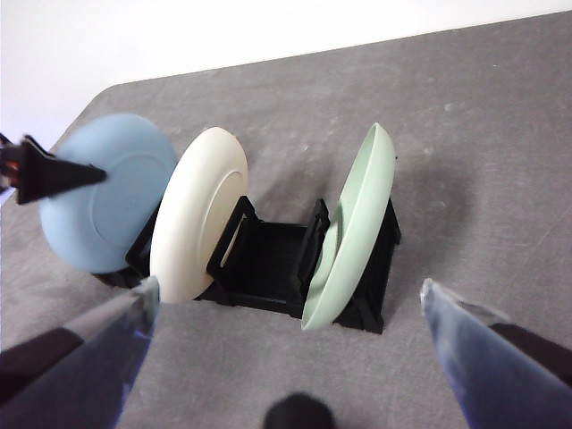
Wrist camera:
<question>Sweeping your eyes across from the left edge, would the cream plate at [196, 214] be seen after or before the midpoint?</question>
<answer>Before.</answer>
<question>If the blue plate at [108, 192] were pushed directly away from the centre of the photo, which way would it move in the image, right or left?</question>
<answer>Left.</answer>
